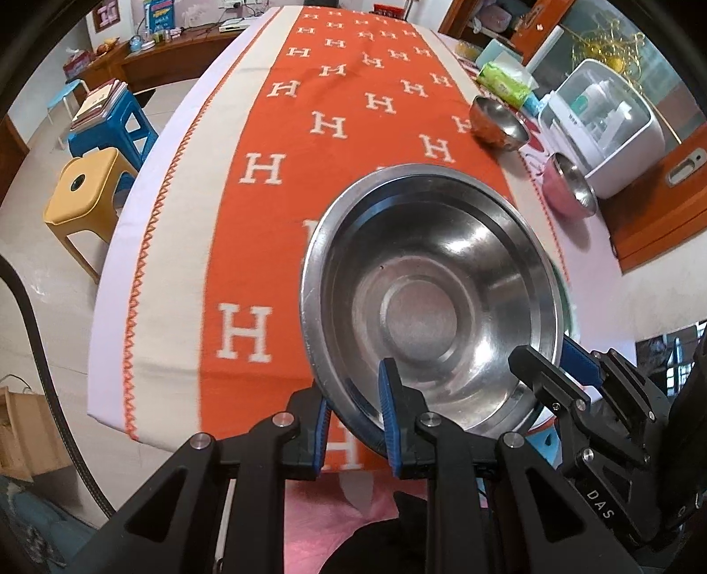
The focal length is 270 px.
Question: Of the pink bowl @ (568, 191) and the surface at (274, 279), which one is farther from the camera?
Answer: pink bowl @ (568, 191)

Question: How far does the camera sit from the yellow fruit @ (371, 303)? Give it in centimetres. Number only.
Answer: no yellow fruit in this image

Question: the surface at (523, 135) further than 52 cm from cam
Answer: no

